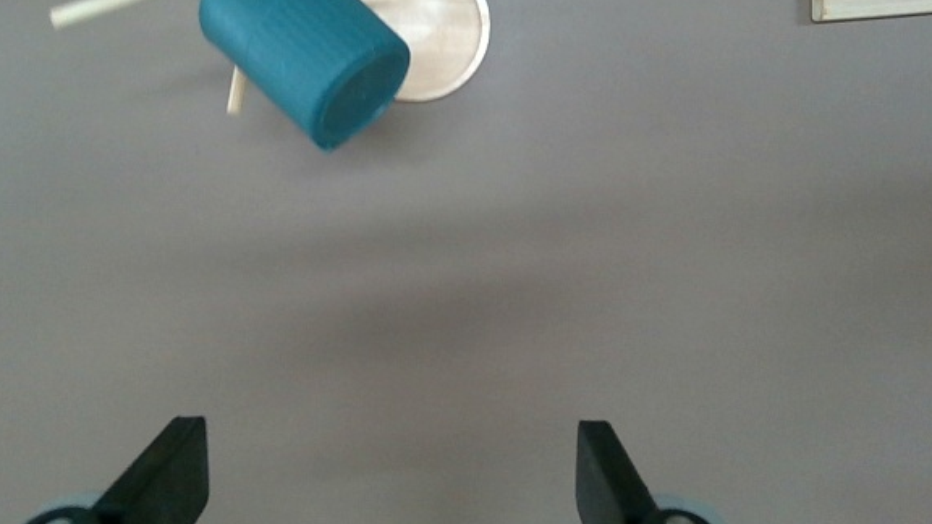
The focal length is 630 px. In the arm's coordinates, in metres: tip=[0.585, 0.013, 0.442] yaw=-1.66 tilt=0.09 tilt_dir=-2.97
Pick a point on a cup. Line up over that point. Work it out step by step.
Cup: pixel (305, 41)
Where the gripper would land: (413, 177)
Error right in the image ≈ -0.050 m
Error up in the image ≈ 0.112 m
Image right, in the arm's axes = (cos(yaw), sin(yaw)) = (cos(-1.66), sin(-1.66)) = (-0.089, -0.996)
Image up, in the arm's axes = (-sin(yaw), cos(yaw)) = (0.996, -0.089)
Move = error right × image right + error up × image up = -0.050 × (-0.089, -0.996) + 0.112 × (0.996, -0.089) = (0.116, 0.040) m
Goal = tip + move = (0.585, 0.013) + (0.116, 0.040) = (0.701, 0.053) m
Length of the move = √(0.116² + 0.040²) = 0.123 m
Lined up already (within 0.02 m)? 0.123 ≥ 0.02, so no
